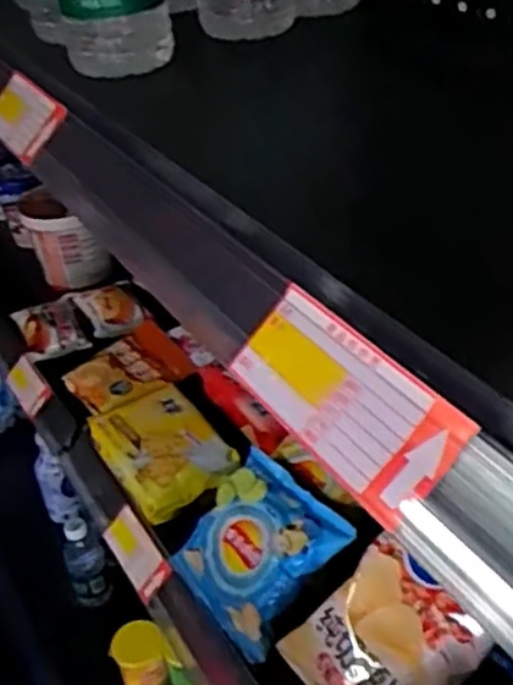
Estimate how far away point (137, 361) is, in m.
0.862
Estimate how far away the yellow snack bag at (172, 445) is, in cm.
74.8
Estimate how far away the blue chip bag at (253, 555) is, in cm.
64.5
